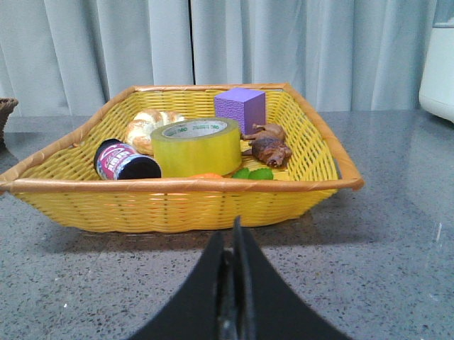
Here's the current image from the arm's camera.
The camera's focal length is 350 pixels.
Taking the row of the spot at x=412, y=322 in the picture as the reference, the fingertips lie above it.
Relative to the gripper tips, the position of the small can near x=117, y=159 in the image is higher.
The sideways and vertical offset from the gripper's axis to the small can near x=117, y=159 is 4.5 inches left and 2.1 inches down.
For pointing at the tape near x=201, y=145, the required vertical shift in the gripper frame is down.
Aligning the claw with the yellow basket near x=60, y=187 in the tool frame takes 4.9 inches left and 1.5 inches down.
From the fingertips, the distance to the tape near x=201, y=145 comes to 11.0 inches.
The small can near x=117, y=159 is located 10.6 inches from the end effector's fingertips.
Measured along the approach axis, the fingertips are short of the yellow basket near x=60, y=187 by 5.5 inches.
